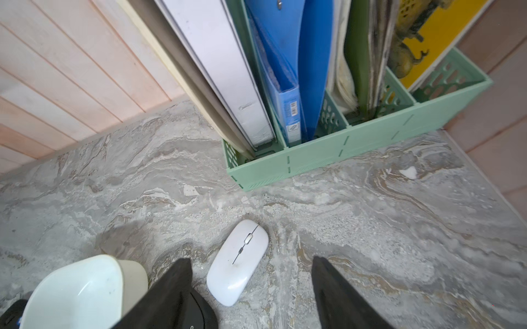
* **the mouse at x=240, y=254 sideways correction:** 19 mm to the left.
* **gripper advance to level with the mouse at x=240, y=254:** 119 mm.
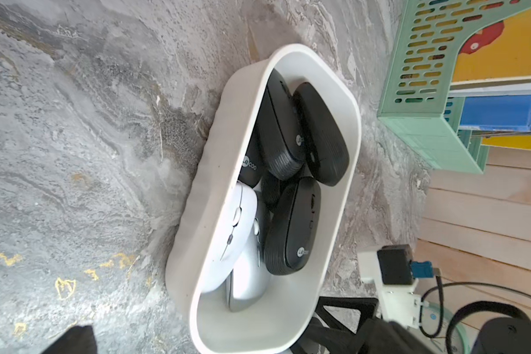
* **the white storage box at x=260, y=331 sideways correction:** 26 mm to the right.
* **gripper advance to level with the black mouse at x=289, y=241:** 148 mm.
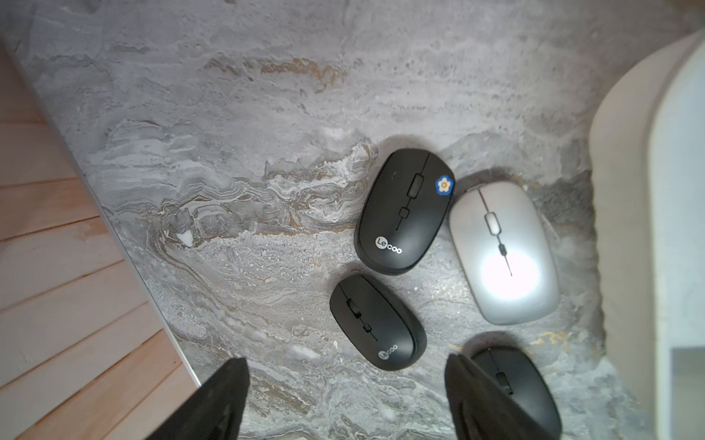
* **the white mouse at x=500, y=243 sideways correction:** 109 mm to the right.
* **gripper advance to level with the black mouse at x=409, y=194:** 106 mm.
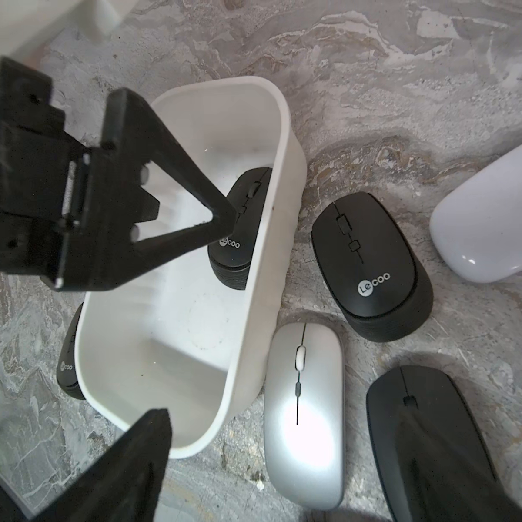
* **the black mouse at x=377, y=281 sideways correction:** 56 mm to the right.
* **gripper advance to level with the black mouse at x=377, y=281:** 91 mm.
